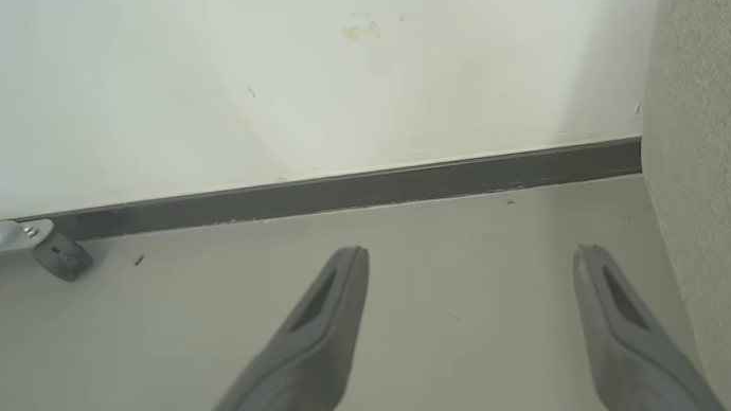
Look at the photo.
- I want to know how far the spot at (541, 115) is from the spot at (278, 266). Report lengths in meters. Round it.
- 0.33 meters
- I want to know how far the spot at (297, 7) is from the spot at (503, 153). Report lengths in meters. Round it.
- 0.23 meters
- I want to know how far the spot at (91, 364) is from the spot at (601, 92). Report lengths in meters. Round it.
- 0.59 meters
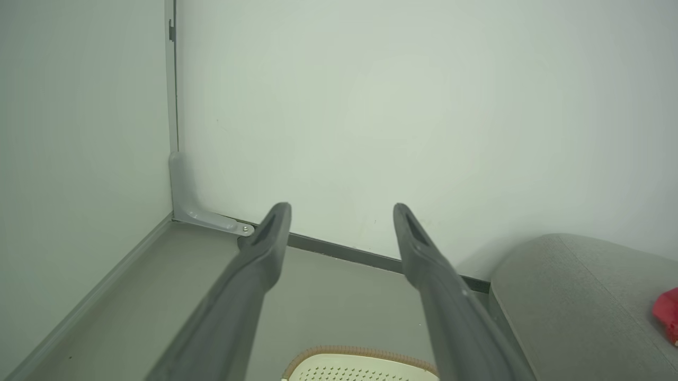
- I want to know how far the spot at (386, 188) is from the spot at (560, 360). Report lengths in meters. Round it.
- 0.50 meters
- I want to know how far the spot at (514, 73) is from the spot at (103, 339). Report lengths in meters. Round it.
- 0.95 meters
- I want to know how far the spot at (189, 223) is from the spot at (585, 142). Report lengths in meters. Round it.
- 0.98 meters
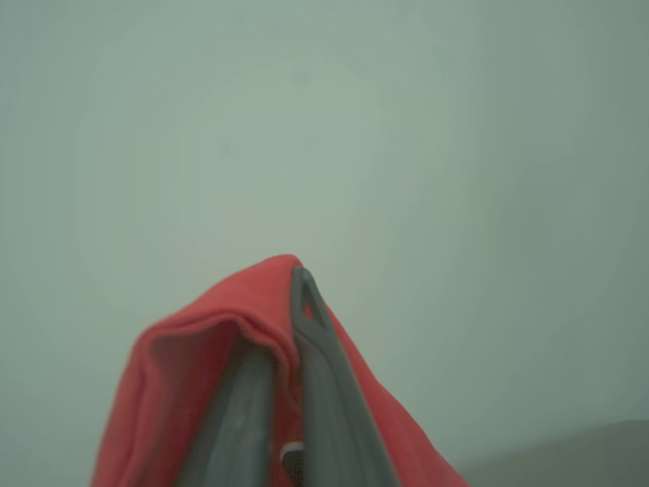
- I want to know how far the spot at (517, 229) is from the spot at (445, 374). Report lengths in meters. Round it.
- 0.30 meters
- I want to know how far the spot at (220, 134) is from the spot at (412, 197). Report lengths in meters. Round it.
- 0.32 meters
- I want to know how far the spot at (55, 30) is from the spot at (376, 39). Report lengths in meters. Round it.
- 0.46 meters
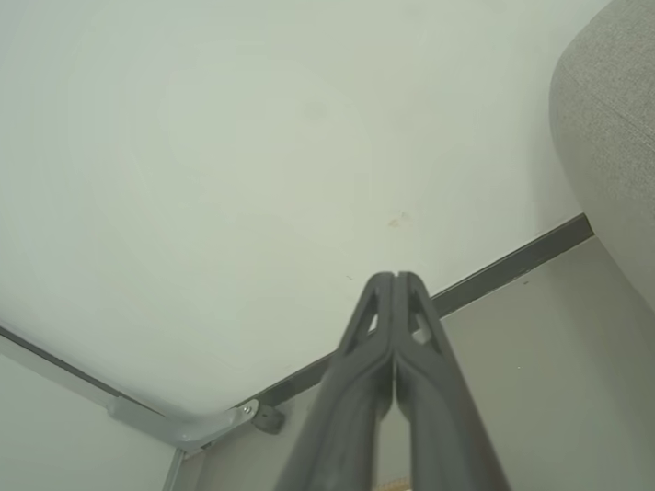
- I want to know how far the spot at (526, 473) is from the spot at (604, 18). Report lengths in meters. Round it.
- 0.49 meters
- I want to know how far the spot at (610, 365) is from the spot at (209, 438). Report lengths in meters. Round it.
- 0.75 meters
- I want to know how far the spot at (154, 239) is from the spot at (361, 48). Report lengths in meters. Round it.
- 0.41 meters
